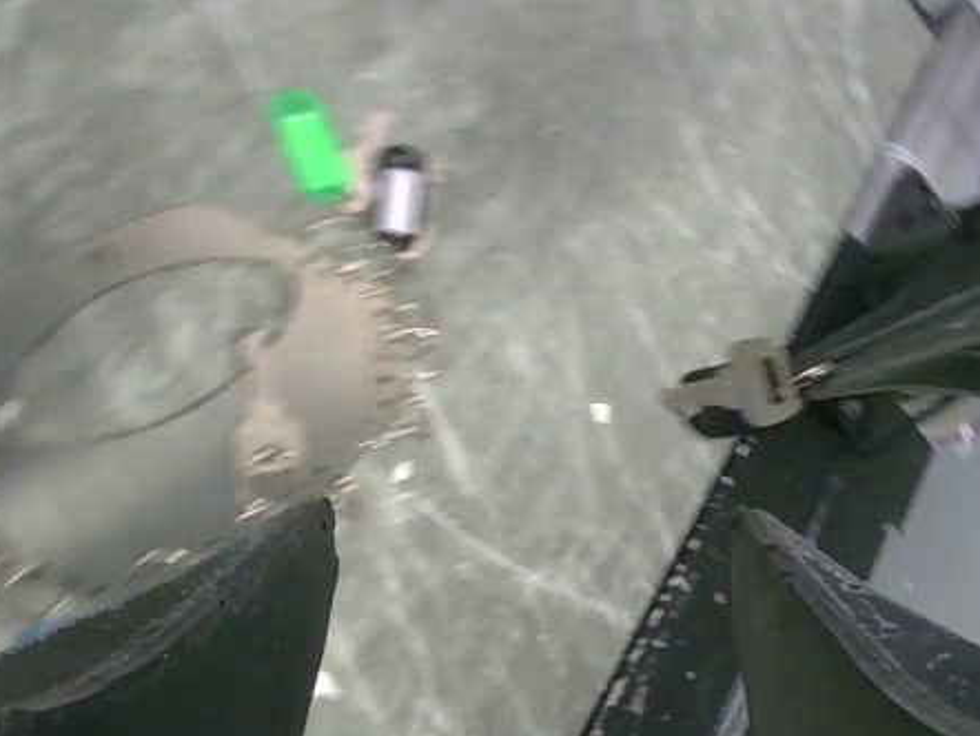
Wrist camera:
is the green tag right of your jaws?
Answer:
No
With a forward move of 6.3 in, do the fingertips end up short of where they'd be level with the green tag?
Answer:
Yes
